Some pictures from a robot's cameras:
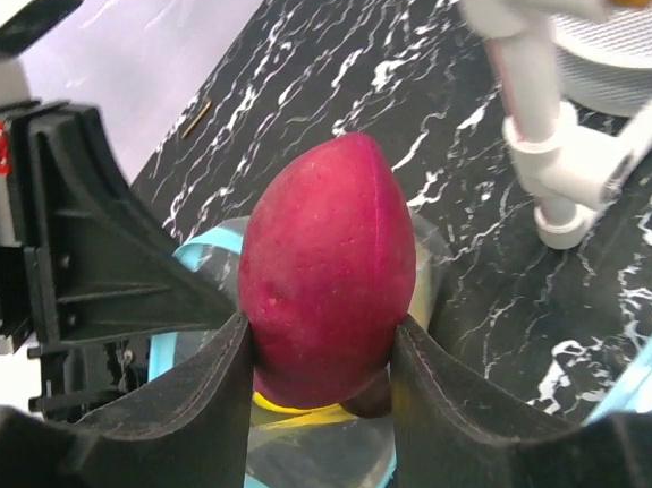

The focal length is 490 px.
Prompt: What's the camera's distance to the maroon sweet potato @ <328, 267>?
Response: 11.3 cm

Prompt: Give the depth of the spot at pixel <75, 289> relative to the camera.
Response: 22.6 cm

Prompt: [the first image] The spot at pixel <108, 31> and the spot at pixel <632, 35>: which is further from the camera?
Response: the spot at pixel <108, 31>

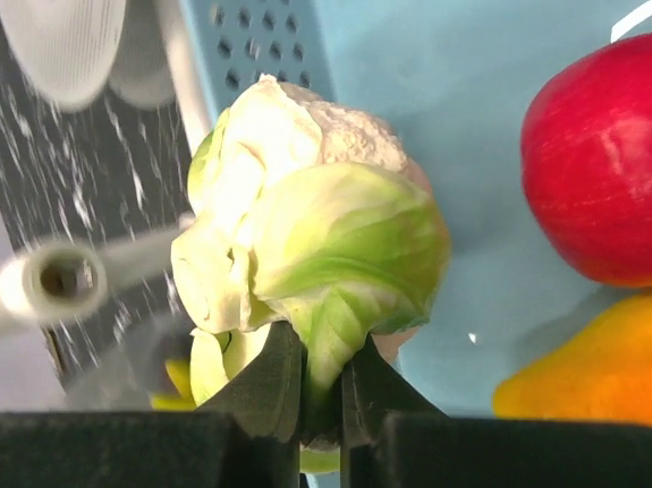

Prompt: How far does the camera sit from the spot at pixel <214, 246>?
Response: 14.0 cm

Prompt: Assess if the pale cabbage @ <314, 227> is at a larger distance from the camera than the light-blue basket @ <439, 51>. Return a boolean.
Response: false

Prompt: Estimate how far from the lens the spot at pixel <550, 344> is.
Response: 22.8 cm

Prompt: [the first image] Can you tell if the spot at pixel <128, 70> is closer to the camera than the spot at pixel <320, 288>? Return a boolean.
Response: false

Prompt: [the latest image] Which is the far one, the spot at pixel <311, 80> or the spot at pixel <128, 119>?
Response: the spot at pixel <128, 119>

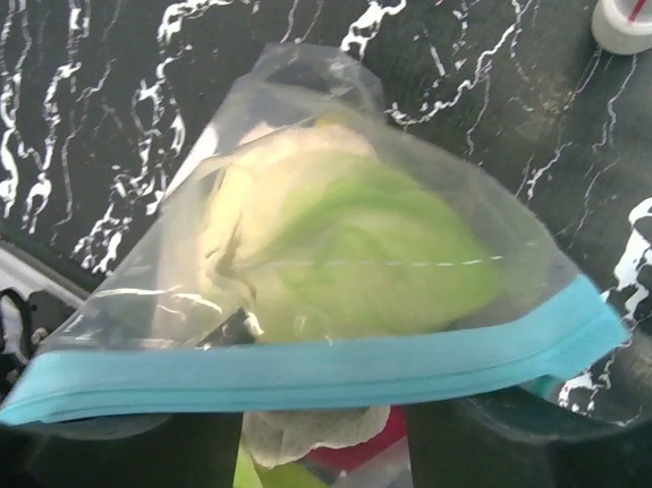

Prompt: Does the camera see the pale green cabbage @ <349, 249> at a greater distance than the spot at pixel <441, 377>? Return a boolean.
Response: true

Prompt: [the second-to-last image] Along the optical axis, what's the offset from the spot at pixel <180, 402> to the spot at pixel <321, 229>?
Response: -23.7 cm

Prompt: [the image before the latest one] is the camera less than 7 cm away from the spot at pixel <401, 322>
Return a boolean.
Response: false

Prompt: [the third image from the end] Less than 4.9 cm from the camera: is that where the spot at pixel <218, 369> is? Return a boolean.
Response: false

